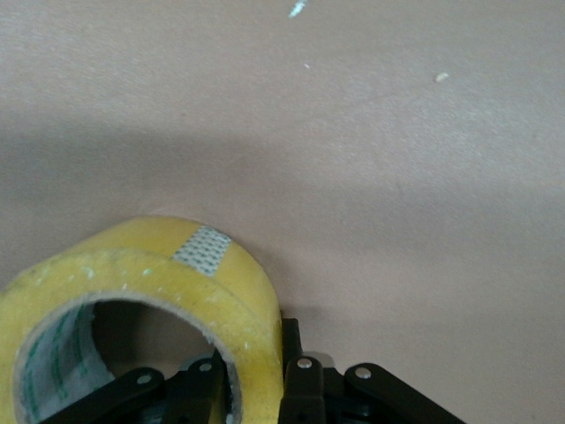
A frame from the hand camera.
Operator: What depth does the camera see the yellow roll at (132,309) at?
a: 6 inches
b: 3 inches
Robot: a
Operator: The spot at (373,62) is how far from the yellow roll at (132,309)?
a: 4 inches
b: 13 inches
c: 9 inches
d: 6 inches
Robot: d
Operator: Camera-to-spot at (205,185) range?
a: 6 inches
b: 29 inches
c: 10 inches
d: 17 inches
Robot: a
